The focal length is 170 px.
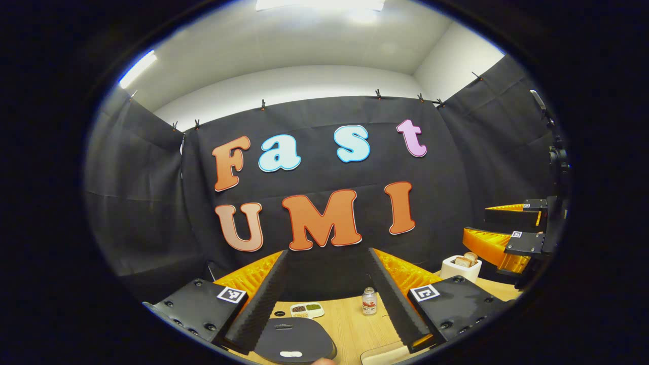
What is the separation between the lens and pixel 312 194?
795 mm

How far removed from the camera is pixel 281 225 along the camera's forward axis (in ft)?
2.586

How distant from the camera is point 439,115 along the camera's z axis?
0.801m

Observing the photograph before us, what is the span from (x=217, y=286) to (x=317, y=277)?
827 millimetres

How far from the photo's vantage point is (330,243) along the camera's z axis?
0.753 m

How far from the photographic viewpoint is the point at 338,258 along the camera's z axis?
2.416 ft

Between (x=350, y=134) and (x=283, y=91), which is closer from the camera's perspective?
(x=350, y=134)

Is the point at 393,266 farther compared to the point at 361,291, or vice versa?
the point at 361,291

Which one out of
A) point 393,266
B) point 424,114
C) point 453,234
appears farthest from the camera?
point 424,114

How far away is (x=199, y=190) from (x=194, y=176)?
133mm

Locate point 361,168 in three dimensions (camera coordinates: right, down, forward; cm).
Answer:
(18.3, -9.0, 79.2)

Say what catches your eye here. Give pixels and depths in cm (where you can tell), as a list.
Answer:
- small bottle (369, 301): 45.5 cm
- toaster (460, 267)
- rice cooker (294, 340)
- small divided dish (307, 309)
- worktop (350, 324)

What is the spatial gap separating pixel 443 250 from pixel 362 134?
2.765 ft

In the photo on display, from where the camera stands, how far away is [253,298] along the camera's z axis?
6.5 cm

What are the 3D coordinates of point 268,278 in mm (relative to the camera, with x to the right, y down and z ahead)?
(-40, 76, 93)

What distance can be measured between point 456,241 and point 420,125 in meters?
0.784

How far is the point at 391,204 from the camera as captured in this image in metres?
0.739

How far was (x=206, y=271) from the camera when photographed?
2.415 feet
